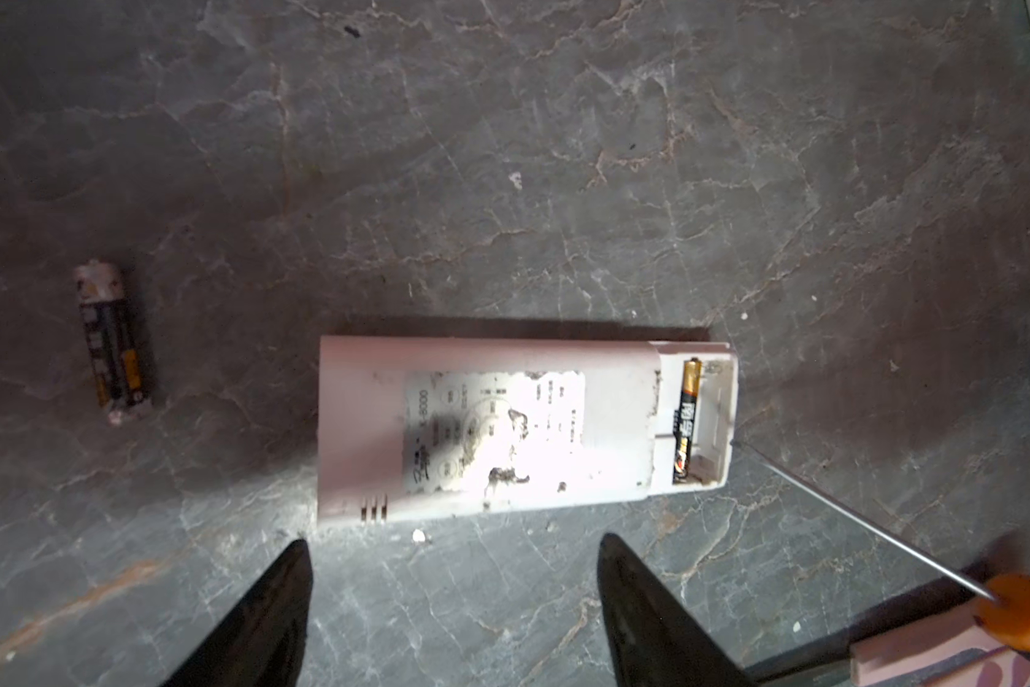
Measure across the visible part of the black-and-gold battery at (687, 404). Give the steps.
Actual size ≈ 4.4 cm
Endpoints: (677, 481), (693, 359)
Apparent size = √((693 − 677)² + (481 − 359)²) = 123 px
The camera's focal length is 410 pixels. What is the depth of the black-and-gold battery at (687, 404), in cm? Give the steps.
Distance from the camera = focal length × actual size ÷ apparent size = 410 × 4.4 ÷ 123 = 14.7 cm
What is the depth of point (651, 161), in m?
0.155
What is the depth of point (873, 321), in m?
0.192
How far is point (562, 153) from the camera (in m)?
0.147
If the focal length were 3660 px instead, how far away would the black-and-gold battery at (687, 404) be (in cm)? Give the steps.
Distance from the camera = focal length × actual size ÷ apparent size = 3660 × 4.4 ÷ 123 = 130.9 cm
